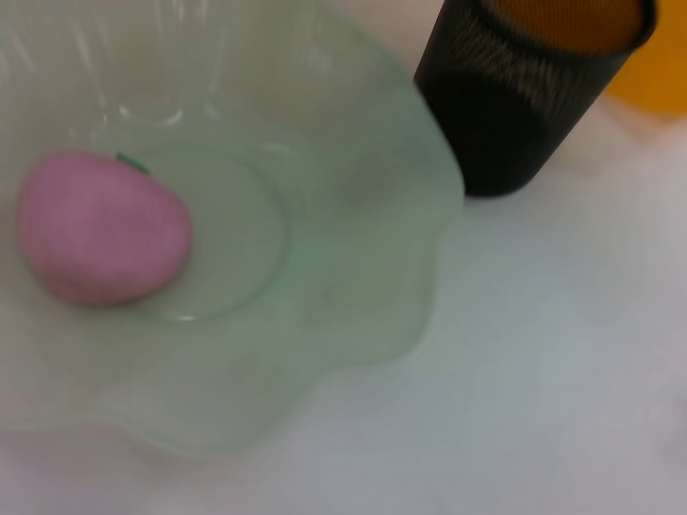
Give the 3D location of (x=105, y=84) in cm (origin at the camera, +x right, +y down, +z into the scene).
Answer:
(-10.2, -7.8, 29.2)

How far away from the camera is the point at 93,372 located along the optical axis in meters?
0.23

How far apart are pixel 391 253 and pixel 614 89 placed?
0.18m

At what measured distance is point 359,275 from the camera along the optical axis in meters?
0.28

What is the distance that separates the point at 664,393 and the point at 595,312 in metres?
0.04

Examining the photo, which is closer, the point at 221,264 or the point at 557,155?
the point at 221,264

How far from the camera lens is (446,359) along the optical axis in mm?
284

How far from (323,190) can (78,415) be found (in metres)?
0.14

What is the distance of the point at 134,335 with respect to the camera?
0.25 m

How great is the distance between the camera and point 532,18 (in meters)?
0.25

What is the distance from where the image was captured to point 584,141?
1.148 feet

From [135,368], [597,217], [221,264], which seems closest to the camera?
[135,368]

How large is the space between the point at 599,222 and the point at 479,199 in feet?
0.20

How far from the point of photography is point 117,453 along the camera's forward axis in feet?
0.81

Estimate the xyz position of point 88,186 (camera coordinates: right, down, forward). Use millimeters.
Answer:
(-87, -26, 232)

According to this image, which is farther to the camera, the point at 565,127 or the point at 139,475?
the point at 565,127

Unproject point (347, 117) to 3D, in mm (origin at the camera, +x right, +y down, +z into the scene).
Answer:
(5, -64, 293)

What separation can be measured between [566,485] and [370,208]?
14.0 centimetres

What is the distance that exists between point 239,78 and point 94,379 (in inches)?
5.94

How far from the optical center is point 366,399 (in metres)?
0.27

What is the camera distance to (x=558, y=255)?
1.037ft

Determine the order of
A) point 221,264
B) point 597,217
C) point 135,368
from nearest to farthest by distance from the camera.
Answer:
point 135,368
point 221,264
point 597,217
